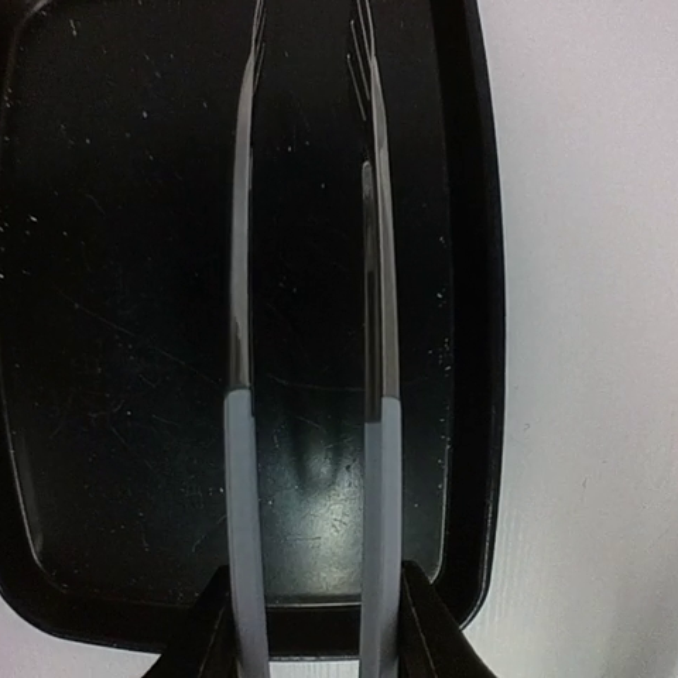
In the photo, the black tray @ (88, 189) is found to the left of the gripper.
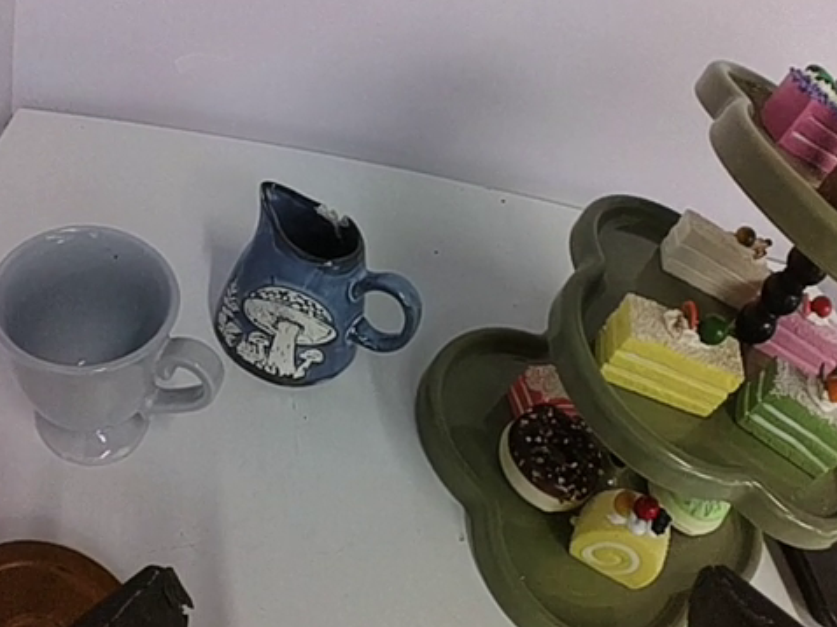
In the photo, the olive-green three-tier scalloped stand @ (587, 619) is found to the right of the gripper.
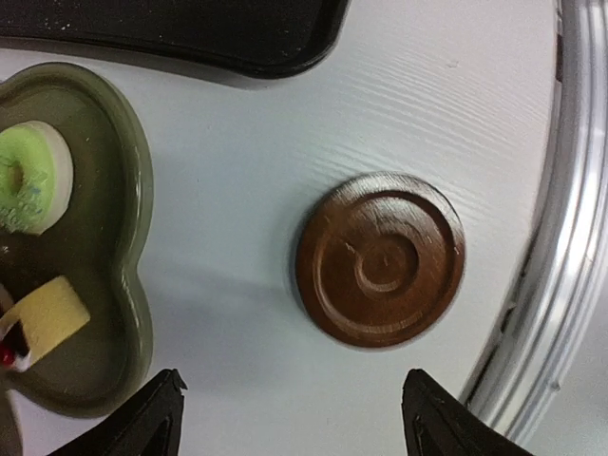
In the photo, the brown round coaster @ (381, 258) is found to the right of the gripper.
